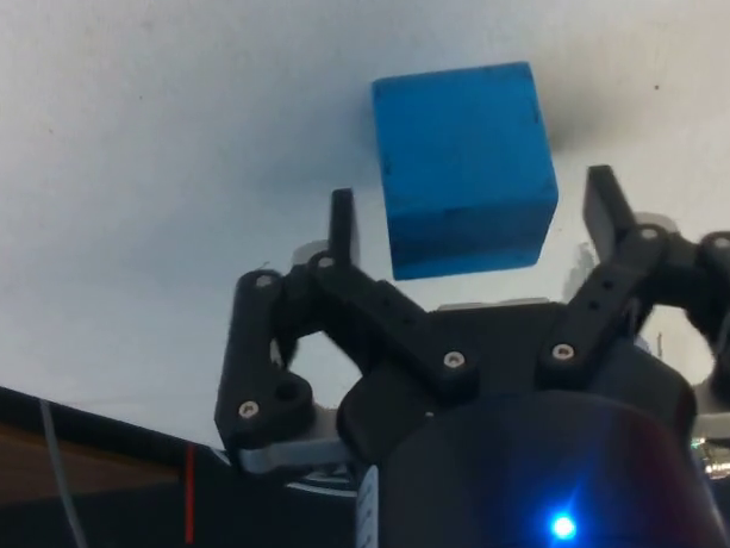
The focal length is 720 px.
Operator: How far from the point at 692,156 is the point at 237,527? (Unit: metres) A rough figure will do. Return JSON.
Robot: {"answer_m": 0.83}
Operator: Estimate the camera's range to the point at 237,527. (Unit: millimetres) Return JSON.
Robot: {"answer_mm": 960}
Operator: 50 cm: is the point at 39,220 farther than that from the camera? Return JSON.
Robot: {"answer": false}
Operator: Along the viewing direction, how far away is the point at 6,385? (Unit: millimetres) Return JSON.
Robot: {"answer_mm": 473}
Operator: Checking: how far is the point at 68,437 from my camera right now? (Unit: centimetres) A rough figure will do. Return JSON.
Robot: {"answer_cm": 81}
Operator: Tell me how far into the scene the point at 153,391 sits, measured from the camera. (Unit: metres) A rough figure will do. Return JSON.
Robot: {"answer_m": 0.51}
